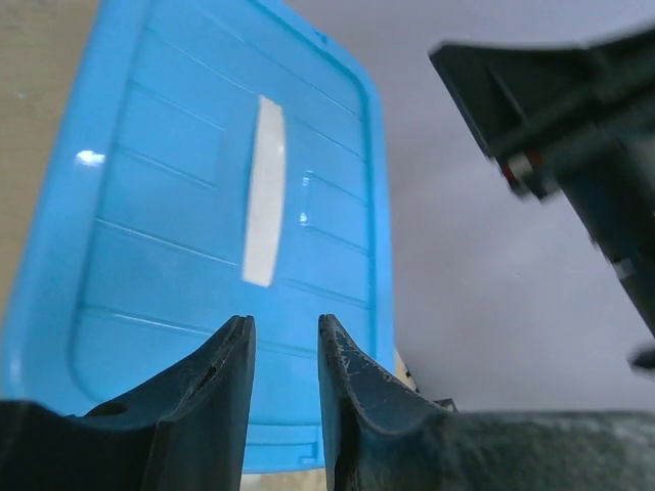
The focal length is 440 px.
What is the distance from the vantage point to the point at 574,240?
0.478 metres

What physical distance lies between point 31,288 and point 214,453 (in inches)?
5.38

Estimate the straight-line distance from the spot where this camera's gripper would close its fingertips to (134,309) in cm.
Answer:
9.3

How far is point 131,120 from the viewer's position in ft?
0.742

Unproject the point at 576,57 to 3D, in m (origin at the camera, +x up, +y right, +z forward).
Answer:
(0.090, 0.119, 0.216)

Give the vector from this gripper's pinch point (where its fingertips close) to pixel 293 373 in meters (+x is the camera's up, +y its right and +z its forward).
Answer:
(-0.049, -0.006, 0.106)

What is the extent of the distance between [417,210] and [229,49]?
340 mm

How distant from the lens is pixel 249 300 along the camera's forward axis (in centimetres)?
24.8

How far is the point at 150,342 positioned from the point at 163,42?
173mm

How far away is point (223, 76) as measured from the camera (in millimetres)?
283

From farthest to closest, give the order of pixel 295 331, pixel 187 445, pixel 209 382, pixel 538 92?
1. pixel 295 331
2. pixel 538 92
3. pixel 209 382
4. pixel 187 445

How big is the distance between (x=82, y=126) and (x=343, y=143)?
19.8cm

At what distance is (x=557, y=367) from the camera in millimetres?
542

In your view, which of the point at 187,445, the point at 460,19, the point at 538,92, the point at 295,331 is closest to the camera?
the point at 187,445

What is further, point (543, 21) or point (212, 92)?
point (543, 21)

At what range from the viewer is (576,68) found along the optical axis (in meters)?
0.217

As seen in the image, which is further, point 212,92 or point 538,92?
point 212,92

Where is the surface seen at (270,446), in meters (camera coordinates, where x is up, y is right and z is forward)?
(-0.106, -0.030, 0.229)

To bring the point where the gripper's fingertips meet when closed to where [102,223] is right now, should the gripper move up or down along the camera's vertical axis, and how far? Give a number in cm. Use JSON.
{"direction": "up", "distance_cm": 3.6}

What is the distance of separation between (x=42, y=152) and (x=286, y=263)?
0.813ft

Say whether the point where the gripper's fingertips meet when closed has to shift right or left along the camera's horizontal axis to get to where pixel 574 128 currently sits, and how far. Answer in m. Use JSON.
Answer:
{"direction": "right", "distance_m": 0.135}

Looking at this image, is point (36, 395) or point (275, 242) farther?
point (275, 242)

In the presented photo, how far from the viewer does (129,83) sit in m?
0.231

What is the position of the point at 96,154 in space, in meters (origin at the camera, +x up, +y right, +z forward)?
(0.044, -0.111, 0.206)

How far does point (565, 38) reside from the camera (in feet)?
1.368

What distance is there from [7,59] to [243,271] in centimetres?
30.5

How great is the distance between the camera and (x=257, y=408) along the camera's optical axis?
0.758ft
